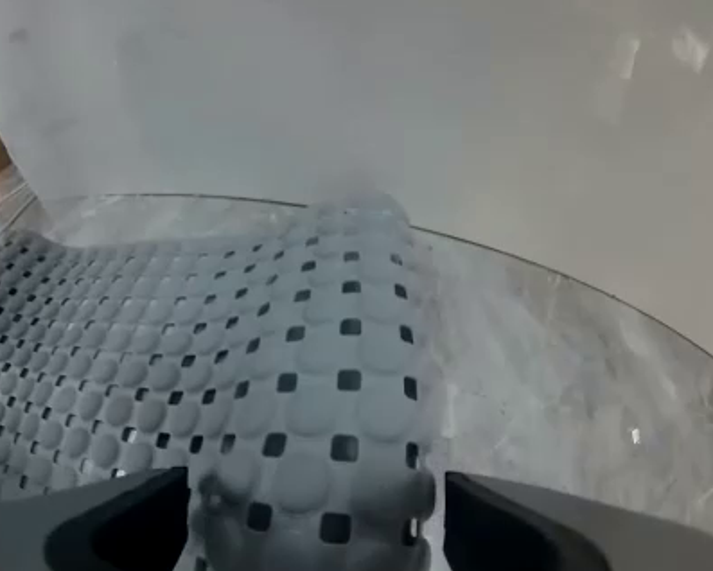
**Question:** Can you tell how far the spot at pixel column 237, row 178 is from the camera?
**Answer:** I'd estimate 28.6 cm.

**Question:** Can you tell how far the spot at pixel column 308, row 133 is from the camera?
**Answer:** I'd estimate 24.6 cm.

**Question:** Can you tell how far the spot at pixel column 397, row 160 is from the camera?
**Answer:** I'd estimate 25.1 cm.

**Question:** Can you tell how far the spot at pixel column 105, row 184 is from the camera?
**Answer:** I'd estimate 30.5 cm.

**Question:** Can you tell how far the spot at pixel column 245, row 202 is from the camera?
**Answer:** I'd estimate 28.7 cm.

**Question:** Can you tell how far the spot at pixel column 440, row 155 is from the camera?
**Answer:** I'd estimate 24.1 cm.

